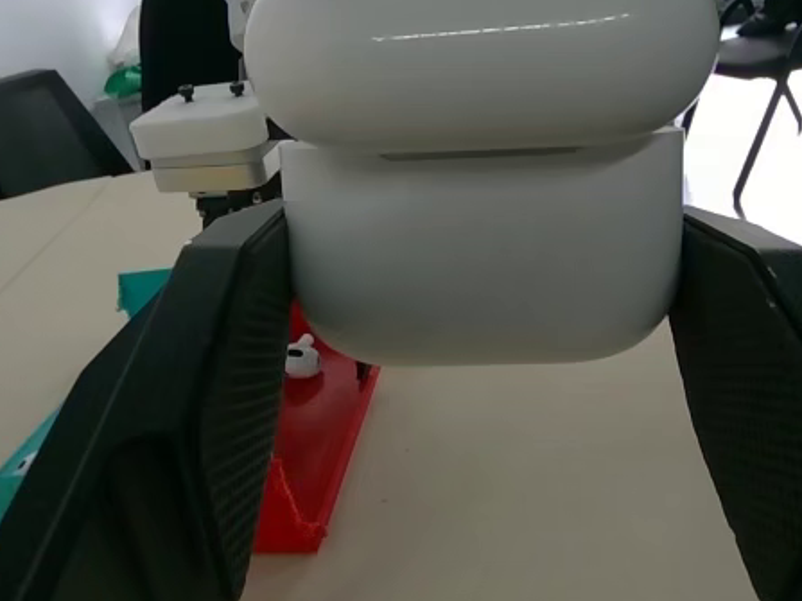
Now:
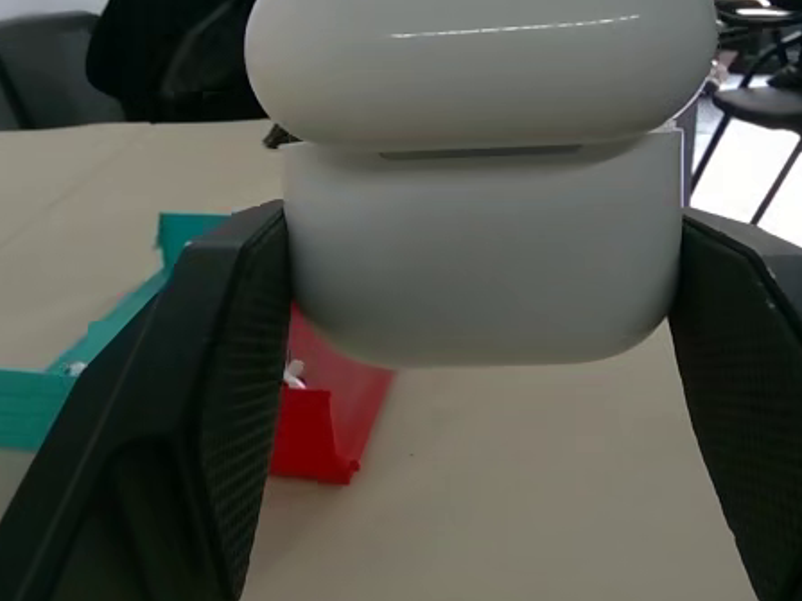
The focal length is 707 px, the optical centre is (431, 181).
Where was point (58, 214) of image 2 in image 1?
[22, 288]
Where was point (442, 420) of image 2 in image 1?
[410, 456]
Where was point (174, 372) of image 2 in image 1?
on the gripper
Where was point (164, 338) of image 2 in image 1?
on the gripper
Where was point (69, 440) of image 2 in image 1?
on the gripper
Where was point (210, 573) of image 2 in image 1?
on the gripper
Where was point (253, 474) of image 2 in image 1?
on the gripper
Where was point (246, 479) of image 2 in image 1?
on the gripper
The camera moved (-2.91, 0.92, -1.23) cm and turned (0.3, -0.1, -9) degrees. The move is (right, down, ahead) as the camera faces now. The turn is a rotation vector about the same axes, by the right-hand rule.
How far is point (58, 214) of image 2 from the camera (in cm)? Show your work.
Match in image 1: (22, 288)
Lens distortion: small
Without the rotation = (22, 288) rotated by (-0.3, 0.1, 9) degrees = (11, 226)
Shift in x = 11 - 58 = -47 px
Pixels from centre = 11 - 431 = -420 px
Depth = (focal length * move right - pixels from centre * move ahead) / shift = (707 * (-2.91) - (-420) * (-1.23)) / (-47) = (-2057.37 - 516.6) / (-47) = -2573.97 / (-47) = 54.8 cm
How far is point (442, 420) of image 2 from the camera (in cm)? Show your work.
Match in image 1: (410, 456)
Lens distortion: small
Without the rotation = (410, 456) rotated by (-0.3, 0.1, 9) degrees = (368, 454)
Shift in x = 368 - 442 = -74 px
Pixels from centre = 368 - 431 = -63 px
Depth = (focal length * move right - pixels from centre * move ahead) / shift = (707 * (-2.91) - (-63) * (-1.23)) / (-74) = (-2057.37 - 77.49) / (-74) = -2134.86 / (-74) = 28.8 cm
